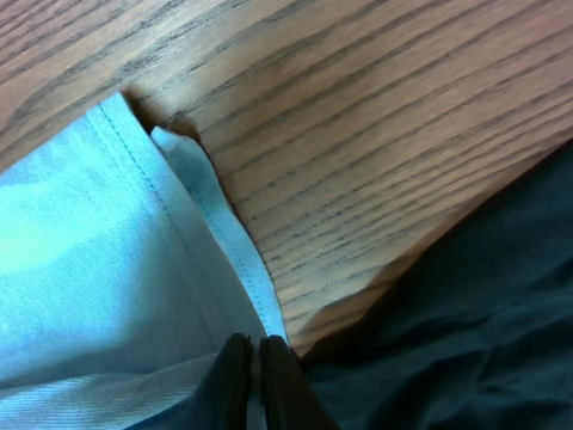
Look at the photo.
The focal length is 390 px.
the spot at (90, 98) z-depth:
13.5 centimeters
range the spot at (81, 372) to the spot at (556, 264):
20.9 centimeters
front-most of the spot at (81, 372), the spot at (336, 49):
the spot at (336, 49)
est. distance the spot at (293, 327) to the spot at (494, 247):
9.2 centimeters
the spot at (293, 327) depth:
18.2 centimeters
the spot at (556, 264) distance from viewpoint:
16.1 centimeters
